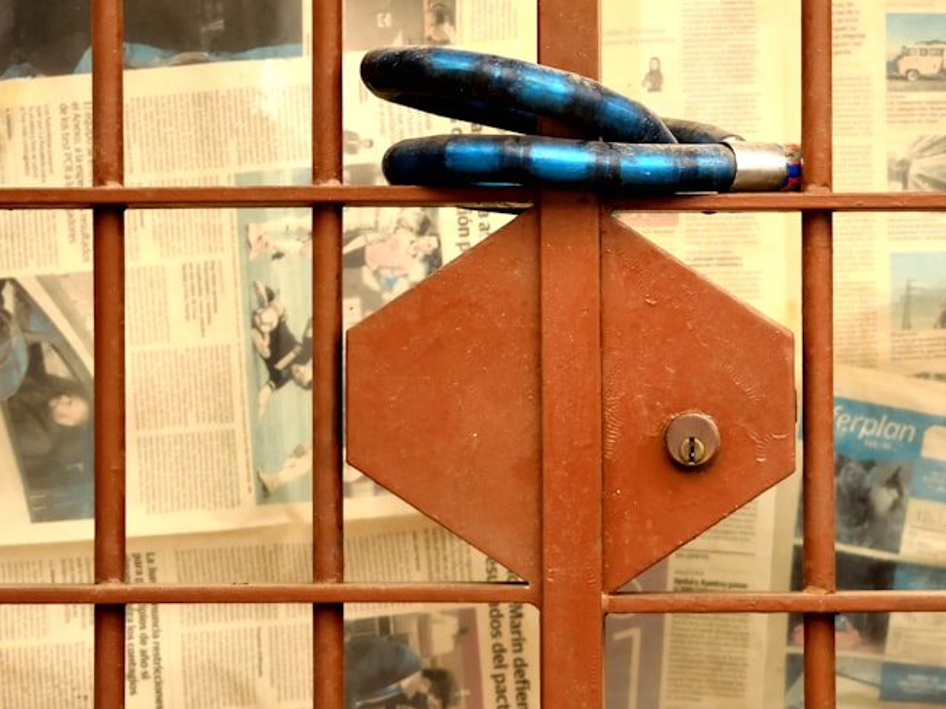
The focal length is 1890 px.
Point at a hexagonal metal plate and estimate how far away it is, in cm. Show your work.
Position in the image: (488, 399)
Edges: (345, 390), (793, 408)
Size in the image = √((793 - 345)² + (408 - 390)²) = 448 px
Actual size ≈ 17.9 cm
Distance from the camera = focal length · actual size / size in the image = 1890 · 17.9 / 448 = 75.5 cm
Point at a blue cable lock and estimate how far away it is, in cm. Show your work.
Position in the image: (557, 160)
Edges: (361, 77), (800, 177)
Size in the image = √((800 - 361)² + (177 - 77)²) = 450 px
Actual size ≈ 17.3 cm
Distance from the camera = focal length · actual size / size in the image = 1890 · 17.3 / 450 = 72.7 cm
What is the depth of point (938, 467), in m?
1.036
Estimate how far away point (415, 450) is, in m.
0.754
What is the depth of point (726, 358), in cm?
75.5
